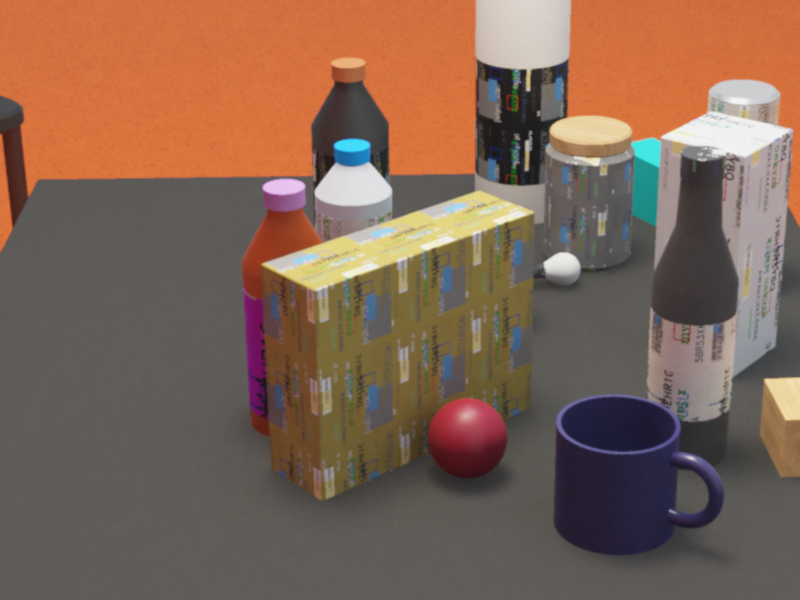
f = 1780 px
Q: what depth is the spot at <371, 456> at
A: 1.26 metres.
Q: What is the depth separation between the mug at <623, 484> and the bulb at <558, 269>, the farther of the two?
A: 0.40 metres.
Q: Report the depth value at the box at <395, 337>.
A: 1.24 metres.
